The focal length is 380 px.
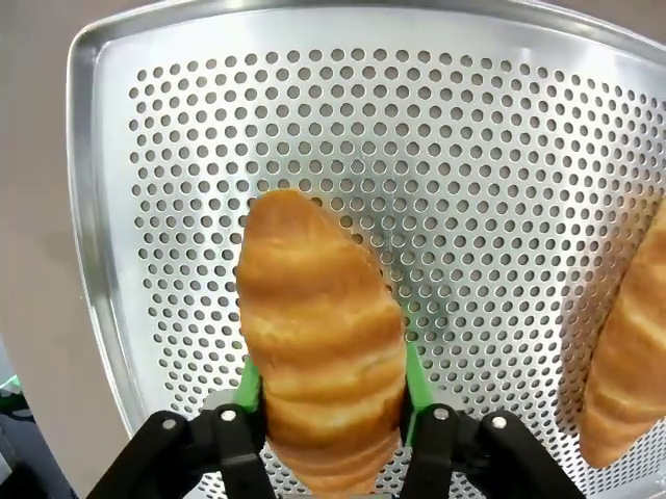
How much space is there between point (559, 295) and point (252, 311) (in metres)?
0.129

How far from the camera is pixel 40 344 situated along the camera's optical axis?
17.7cm

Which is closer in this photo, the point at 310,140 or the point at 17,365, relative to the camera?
the point at 310,140

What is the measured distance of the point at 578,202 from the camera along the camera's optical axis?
0.134 m

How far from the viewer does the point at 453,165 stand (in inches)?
5.28

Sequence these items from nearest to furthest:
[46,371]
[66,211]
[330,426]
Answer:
1. [330,426]
2. [66,211]
3. [46,371]

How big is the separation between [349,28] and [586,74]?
10.0 centimetres

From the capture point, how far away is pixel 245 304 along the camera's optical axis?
11.4cm

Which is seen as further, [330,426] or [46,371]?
[46,371]

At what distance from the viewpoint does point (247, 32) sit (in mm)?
124

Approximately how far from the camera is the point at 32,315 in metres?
0.171

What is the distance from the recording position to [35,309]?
169 millimetres

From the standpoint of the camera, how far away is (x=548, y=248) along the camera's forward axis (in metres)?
0.141

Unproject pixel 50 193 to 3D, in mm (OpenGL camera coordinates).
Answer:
(-142, 32, -149)

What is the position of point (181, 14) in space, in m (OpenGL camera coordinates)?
(-0.060, 0.096, -0.119)

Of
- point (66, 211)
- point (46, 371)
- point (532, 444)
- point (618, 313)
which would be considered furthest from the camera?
point (46, 371)

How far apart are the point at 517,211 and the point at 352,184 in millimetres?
68

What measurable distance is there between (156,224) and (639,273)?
0.210m

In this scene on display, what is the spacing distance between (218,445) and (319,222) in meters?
0.070

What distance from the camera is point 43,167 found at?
145 millimetres

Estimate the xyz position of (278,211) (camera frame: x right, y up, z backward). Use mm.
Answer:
(-17, 14, -111)

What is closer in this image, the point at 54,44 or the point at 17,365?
the point at 54,44

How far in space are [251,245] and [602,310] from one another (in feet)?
0.523
